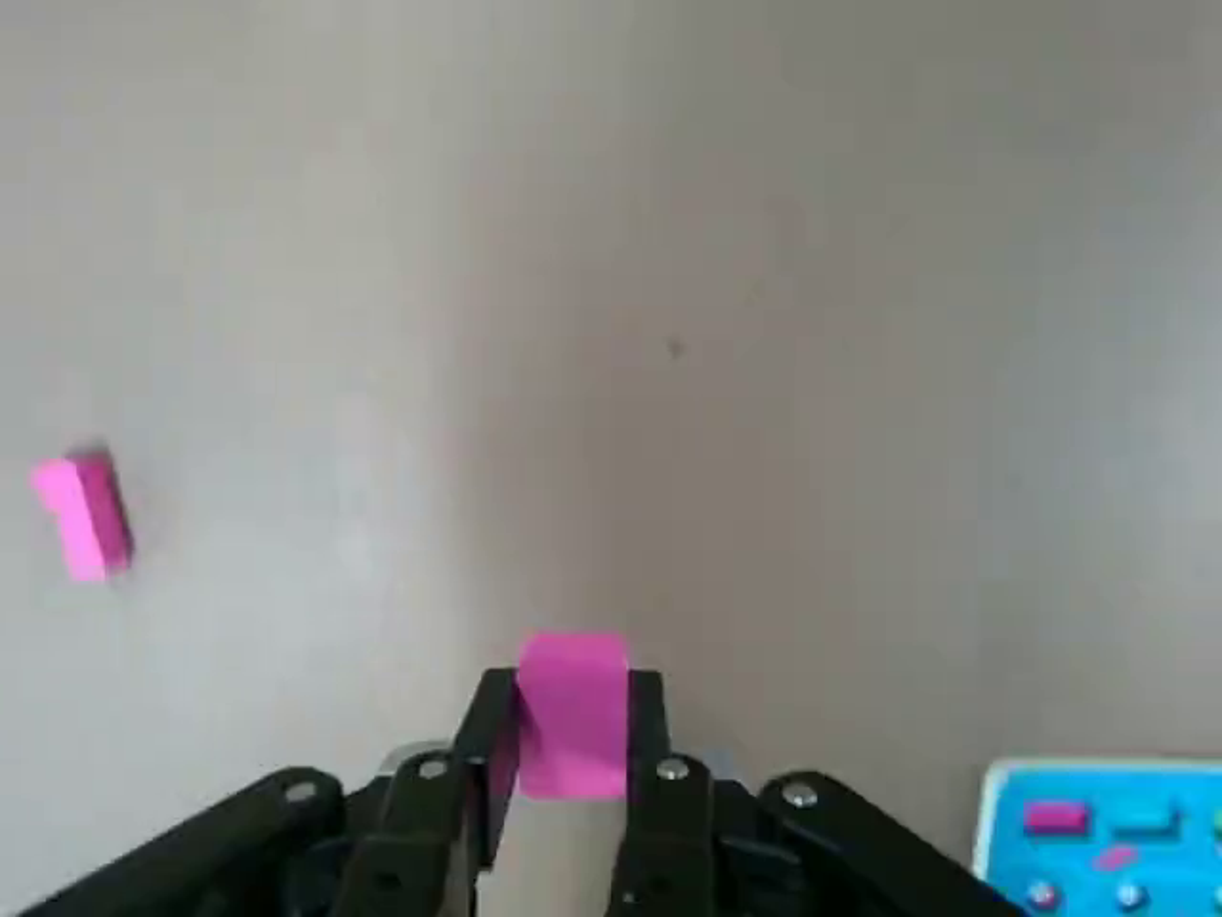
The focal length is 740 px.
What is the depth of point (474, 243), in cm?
23.3
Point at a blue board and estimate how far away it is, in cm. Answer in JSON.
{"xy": [1079, 839], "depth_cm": 27.1}
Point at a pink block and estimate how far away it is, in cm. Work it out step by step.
Position in the image: (569, 673)
Edge pixels: (572, 635), (572, 797)
Size in pixels = 797 - 635 = 162 px
Actual size: about 3.2 cm
Distance = focal length * actual size / size in pixels = 740 * 3.2 / 162 = 14.6 cm
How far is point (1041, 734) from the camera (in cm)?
26.8
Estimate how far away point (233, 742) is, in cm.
26.1
